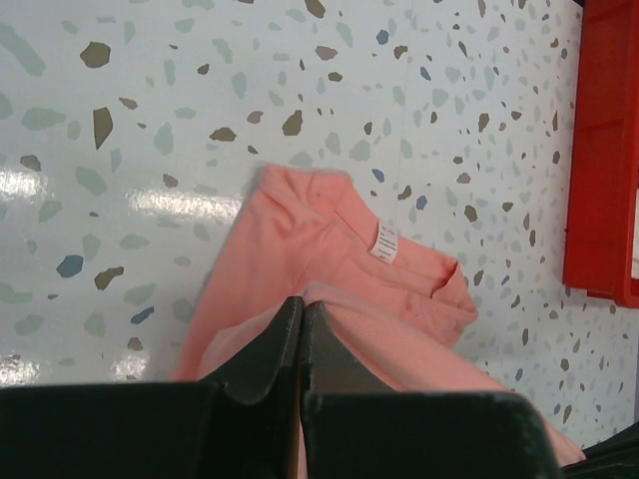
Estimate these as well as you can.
How much distance separates the camera from point (289, 179)? Give it in inches.

roughly 12.0 inches

Point (200, 215) and the white neck tag at (385, 241): which of them is farther from the lens?

the white neck tag at (385, 241)

Can you estimate how far the white neck tag at (385, 241) is from point (214, 67)? Give it in inches.

roughly 7.8 inches

In this image, which is closer: point (486, 97) or point (197, 147)?

point (197, 147)

Judging from the image, how far is point (111, 51) from point (289, 179)? Give it in inches.

roughly 5.7 inches

